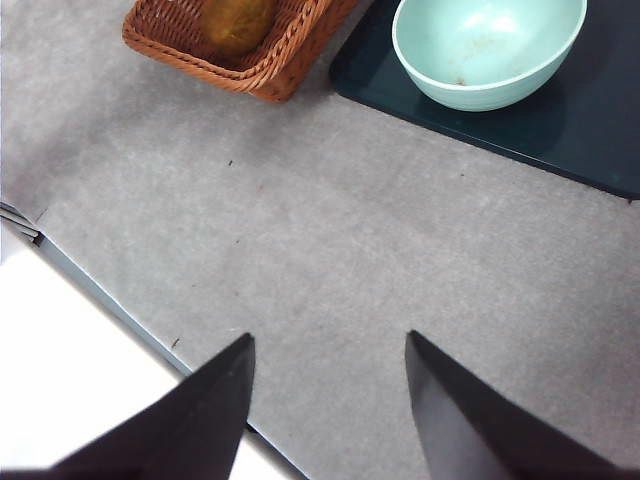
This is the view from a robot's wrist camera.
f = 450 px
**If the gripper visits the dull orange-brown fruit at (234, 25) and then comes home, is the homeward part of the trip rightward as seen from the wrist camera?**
Yes

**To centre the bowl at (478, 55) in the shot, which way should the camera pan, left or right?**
Right

